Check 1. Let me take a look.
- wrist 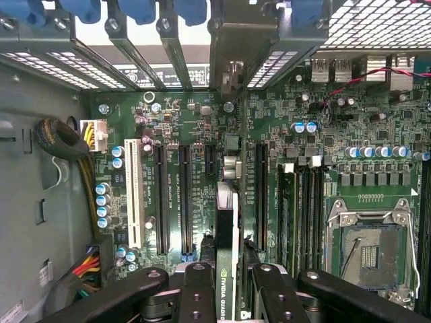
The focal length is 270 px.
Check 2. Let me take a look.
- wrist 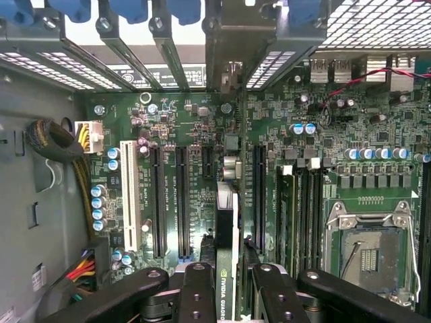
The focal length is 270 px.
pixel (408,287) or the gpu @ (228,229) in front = The gpu @ (228,229)
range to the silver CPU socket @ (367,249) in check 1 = 227 mm
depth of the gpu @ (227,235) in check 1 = 130 mm
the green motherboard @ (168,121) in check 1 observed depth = 214 mm
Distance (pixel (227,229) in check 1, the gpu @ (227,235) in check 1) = 3 mm
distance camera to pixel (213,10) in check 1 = 100 mm
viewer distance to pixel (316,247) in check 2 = 221 mm
